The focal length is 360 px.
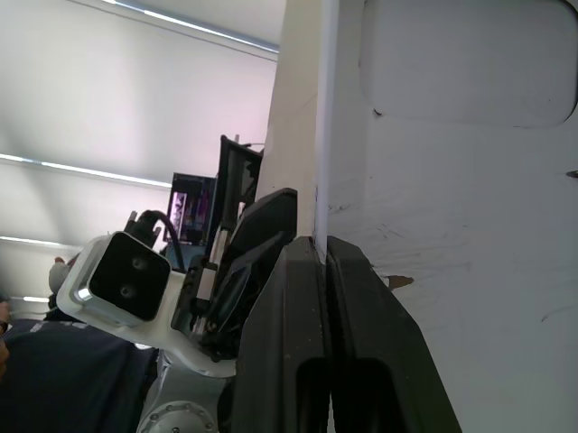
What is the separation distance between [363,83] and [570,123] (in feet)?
0.263

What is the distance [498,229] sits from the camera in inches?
4.76

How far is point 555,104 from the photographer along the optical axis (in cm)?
13.1

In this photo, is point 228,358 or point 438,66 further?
point 228,358

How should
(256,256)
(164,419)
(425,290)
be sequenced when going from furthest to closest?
1. (164,419)
2. (256,256)
3. (425,290)

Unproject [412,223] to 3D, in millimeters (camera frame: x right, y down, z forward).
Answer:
(42, 2, 117)

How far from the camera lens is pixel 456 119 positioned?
12.6cm

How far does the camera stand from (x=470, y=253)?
0.118m

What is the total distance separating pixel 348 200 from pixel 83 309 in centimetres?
15.1

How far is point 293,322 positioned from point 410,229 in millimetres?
68

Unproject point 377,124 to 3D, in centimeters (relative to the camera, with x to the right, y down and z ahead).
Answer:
(3.1, -3.1, 12.0)

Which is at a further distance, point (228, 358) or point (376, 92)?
point (228, 358)

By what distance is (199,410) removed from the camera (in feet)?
0.797

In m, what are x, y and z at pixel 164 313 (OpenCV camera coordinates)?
(-0.068, 0.055, 0.202)

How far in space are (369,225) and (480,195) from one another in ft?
0.140

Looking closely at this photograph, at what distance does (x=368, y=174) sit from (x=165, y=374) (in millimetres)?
210

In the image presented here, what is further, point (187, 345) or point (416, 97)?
point (187, 345)

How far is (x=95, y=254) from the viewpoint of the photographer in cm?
18.9

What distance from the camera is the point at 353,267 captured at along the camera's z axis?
0.075 m

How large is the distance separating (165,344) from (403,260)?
0.144 metres

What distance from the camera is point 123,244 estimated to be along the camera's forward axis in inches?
7.78

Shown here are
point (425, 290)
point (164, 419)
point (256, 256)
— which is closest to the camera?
point (425, 290)

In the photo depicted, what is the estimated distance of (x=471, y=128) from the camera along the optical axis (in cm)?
12.6
